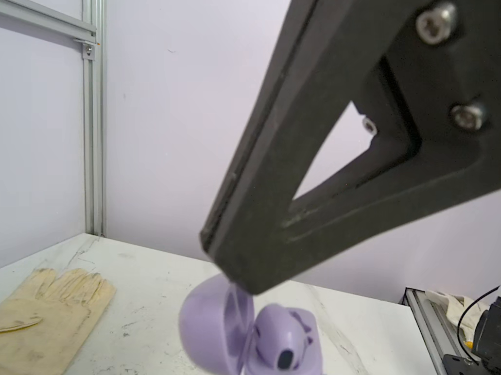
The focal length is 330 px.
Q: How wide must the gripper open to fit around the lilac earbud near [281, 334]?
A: 1.4 cm
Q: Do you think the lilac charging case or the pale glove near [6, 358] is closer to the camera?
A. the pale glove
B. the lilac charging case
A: B. the lilac charging case
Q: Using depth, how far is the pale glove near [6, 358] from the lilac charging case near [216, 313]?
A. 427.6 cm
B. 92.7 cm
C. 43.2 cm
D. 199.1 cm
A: C. 43.2 cm
